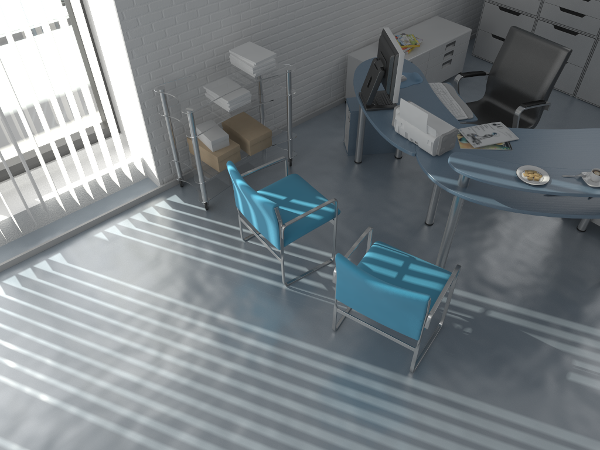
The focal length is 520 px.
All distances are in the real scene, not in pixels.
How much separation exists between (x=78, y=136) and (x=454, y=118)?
269 cm

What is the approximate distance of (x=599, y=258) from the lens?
11.3ft

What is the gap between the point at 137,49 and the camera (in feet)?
10.6

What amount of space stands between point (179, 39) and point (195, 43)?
130 millimetres

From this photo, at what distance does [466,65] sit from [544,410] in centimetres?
375

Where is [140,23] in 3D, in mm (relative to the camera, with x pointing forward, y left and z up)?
(3154, 969, 1222)

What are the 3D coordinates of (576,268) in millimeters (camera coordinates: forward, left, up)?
(3376, -1795, -284)

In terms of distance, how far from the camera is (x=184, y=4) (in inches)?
129

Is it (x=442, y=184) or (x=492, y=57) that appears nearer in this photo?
(x=442, y=184)

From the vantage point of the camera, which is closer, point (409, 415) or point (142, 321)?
point (409, 415)

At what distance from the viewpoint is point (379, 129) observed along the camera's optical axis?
10.5 feet

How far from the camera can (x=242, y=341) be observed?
299 centimetres

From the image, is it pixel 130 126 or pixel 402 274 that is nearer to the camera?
pixel 402 274

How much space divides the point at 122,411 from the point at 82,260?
117 cm

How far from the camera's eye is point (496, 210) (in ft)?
12.4

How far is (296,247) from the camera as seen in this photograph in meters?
3.52

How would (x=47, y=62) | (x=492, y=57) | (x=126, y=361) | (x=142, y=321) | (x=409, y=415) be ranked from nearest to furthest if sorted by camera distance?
(x=409, y=415)
(x=126, y=361)
(x=142, y=321)
(x=47, y=62)
(x=492, y=57)

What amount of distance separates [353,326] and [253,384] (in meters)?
0.68

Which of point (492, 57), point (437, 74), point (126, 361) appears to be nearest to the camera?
point (126, 361)

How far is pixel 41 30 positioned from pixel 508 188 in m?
3.04

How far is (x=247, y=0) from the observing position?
3581 mm

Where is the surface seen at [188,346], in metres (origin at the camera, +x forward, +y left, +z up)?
(2.97, 0.64, -0.69)

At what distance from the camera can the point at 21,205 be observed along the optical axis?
3.55 metres
